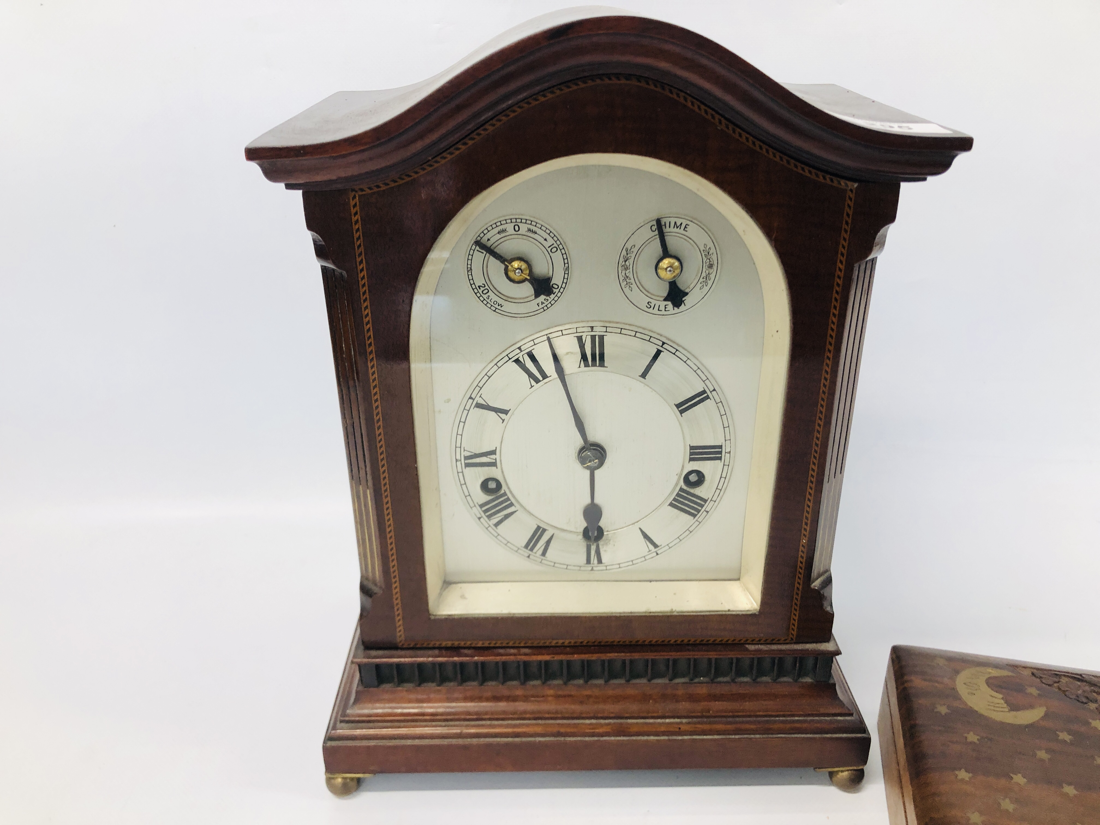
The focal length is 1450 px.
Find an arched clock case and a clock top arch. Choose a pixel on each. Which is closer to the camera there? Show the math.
Arched clock case: at (598, 398), depth ≈ 74.2 cm
Clock top arch: at (581, 56), depth ≈ 63.2 cm
Comparison: 63.2 < 74.2
Answer: clock top arch
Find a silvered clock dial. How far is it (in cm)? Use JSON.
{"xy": [597, 393], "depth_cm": 74.1}
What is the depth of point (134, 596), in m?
0.962
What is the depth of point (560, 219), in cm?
69.4
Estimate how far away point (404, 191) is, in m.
0.670
